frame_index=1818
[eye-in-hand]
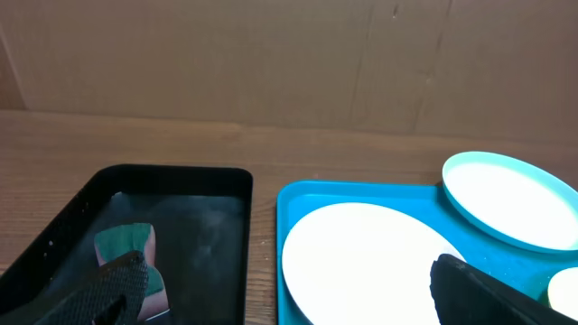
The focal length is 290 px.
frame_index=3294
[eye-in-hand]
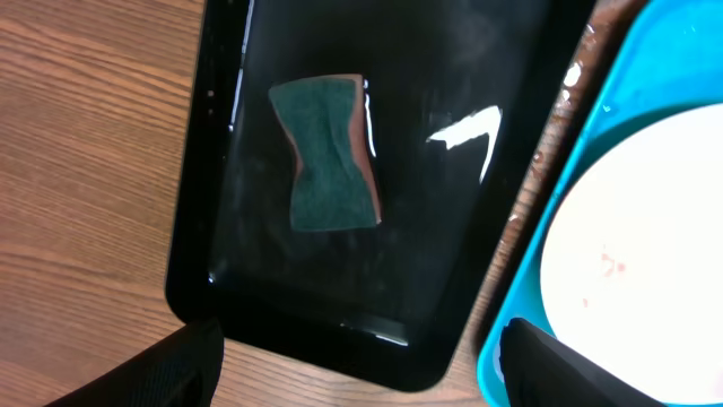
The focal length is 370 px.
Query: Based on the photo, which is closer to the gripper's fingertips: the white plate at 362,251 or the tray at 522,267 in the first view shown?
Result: The white plate.
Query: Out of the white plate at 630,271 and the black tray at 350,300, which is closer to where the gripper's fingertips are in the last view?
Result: The black tray.
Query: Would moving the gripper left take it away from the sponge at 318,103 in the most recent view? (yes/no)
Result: No.
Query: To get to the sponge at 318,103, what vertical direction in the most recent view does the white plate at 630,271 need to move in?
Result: Up.
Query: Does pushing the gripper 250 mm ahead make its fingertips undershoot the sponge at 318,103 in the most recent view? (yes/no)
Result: No.
